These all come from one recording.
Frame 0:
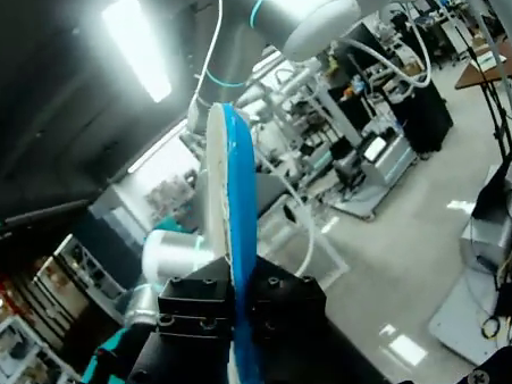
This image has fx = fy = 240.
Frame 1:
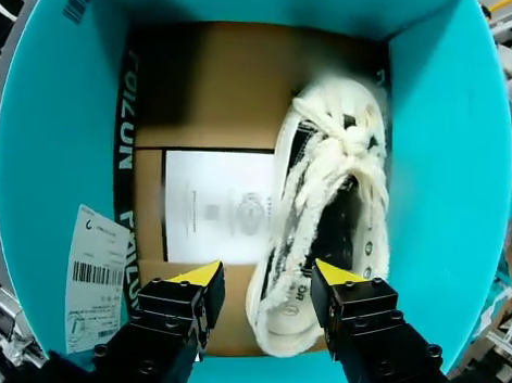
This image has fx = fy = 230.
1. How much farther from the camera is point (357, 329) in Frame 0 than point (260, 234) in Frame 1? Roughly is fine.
79 centimeters
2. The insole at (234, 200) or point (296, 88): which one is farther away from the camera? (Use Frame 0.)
point (296, 88)
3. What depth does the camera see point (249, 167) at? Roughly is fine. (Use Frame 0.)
about 9 centimeters
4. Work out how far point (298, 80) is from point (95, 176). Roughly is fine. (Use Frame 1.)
about 20 centimeters
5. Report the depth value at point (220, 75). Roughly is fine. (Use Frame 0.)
about 39 centimeters
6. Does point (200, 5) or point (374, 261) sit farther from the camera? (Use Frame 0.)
point (200, 5)
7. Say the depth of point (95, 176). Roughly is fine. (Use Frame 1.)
about 14 centimeters
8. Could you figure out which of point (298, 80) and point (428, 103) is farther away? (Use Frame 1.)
point (298, 80)
